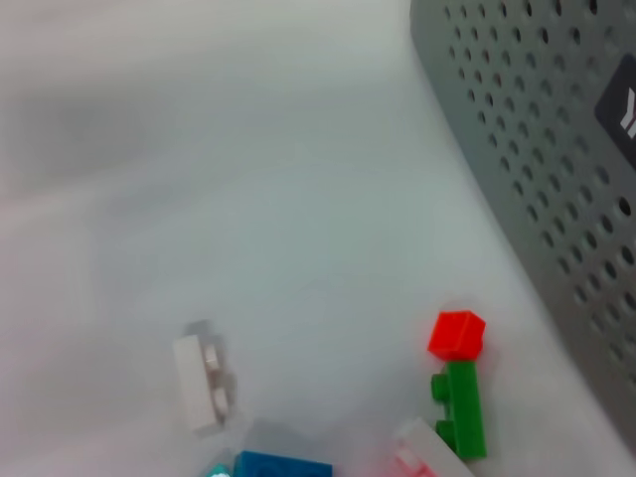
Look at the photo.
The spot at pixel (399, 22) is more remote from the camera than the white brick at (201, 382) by 8.0 centimetres.
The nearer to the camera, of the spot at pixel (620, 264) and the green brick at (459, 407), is the spot at pixel (620, 264).
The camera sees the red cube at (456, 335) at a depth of 21.4 centimetres.
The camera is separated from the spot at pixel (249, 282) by 23.4 centimetres.
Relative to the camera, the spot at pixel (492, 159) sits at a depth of 22.0 centimetres.
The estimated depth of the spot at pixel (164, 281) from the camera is 23.4 centimetres.
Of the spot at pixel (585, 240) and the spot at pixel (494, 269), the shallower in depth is the spot at pixel (585, 240).
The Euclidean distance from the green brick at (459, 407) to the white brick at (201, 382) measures 8.8 centimetres.
